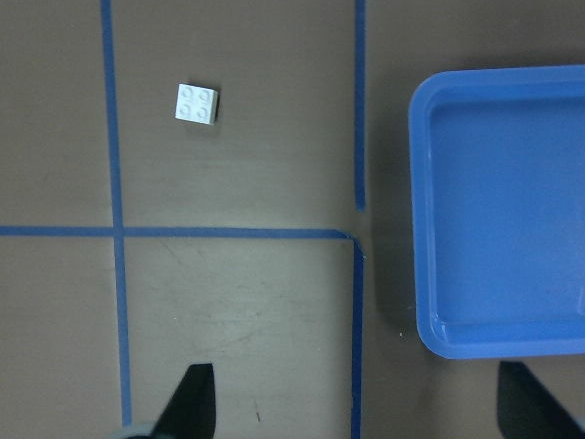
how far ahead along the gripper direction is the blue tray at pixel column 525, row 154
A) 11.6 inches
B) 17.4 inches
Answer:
A
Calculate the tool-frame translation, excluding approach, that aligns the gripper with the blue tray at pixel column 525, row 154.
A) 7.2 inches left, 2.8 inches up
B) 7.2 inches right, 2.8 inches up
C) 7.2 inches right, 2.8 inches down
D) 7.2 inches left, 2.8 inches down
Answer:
B
